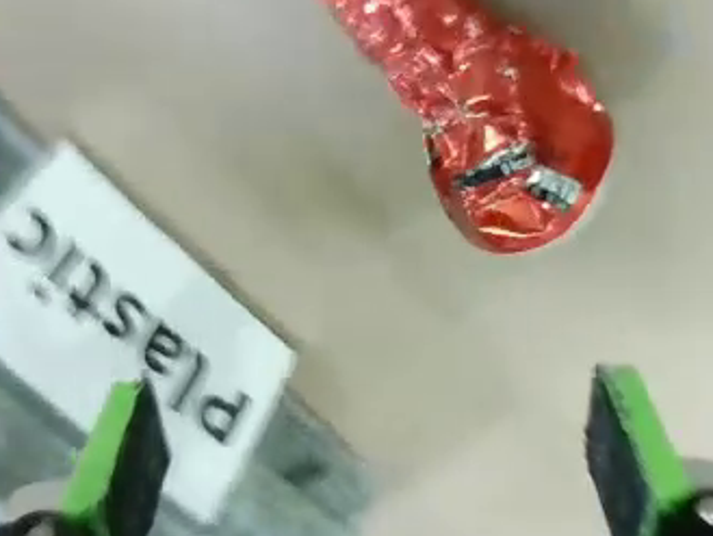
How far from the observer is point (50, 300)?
0.22 metres

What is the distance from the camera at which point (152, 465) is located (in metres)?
0.13

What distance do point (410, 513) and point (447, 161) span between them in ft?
0.62

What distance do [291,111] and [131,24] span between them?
0.06 meters

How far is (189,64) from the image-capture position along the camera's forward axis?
0.23m

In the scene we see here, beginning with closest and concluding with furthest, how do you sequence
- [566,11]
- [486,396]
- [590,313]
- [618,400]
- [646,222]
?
[618,400] → [566,11] → [646,222] → [590,313] → [486,396]

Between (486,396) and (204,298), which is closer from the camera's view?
(204,298)

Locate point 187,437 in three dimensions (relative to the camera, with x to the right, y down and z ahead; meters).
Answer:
(-0.051, 0.052, 0.233)

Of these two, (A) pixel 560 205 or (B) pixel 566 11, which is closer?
(A) pixel 560 205

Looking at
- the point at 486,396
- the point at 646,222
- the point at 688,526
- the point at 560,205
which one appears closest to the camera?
the point at 688,526

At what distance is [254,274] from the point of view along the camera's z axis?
0.871 ft

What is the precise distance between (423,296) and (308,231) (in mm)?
45

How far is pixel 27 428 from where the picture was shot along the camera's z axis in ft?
0.64

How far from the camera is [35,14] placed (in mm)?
221

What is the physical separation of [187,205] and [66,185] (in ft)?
0.13

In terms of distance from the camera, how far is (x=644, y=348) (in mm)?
268

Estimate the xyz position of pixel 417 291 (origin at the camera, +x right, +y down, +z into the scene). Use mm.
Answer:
(20, 8, 263)

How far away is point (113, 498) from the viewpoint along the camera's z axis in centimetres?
11.0

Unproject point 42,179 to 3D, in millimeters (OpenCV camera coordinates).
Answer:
(-97, -26, 229)

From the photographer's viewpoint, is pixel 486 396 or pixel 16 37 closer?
pixel 16 37

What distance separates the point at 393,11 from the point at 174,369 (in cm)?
13.1

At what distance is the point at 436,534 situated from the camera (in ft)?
1.09

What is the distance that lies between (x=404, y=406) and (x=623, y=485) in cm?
17.7
